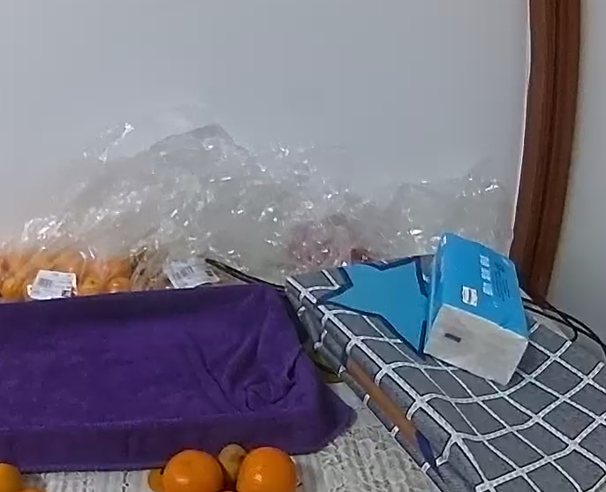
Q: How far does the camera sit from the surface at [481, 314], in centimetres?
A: ~44.7 centimetres
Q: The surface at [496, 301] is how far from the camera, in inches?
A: ~18.5 inches
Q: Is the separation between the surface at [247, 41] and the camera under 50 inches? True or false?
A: true
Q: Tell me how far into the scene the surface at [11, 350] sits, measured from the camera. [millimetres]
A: ~482 millimetres
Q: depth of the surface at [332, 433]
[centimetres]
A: ~40.9 centimetres
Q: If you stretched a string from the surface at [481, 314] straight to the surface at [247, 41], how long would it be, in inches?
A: ~16.3 inches
